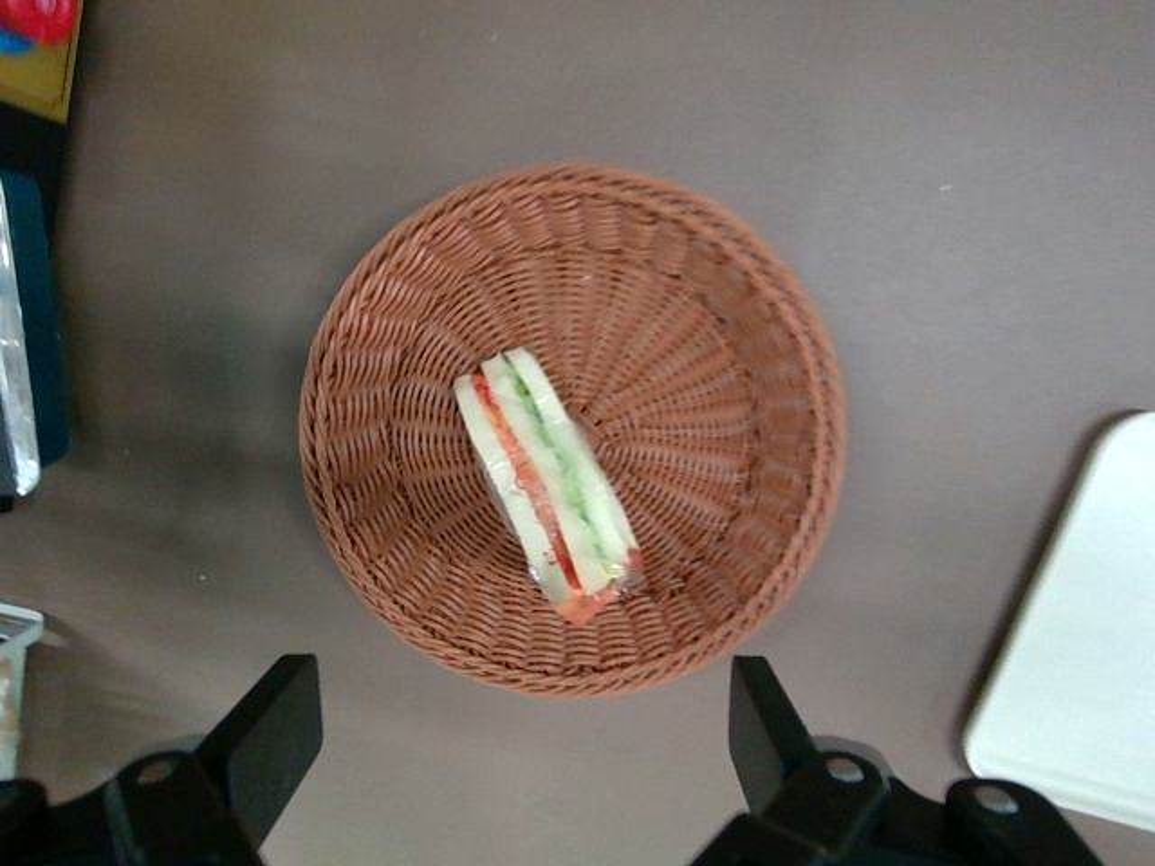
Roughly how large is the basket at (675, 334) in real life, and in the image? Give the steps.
True span ≈ 28.9 cm
Edges: (301, 451), (841, 409)
Span in pixels = √((841 − 301)² + (451 − 409)²) = 542 px
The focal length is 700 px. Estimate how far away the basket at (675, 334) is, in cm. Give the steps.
Distance = focal length × true span / span in pixels = 700 × 28.9 / 542 = 37.3 cm
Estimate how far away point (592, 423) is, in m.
0.409
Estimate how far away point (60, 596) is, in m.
0.463
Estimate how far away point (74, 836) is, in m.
0.099
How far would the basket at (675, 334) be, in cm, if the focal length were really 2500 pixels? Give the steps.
Distance = focal length × true span / span in pixels = 2500 × 28.9 / 542 = 133.3 cm
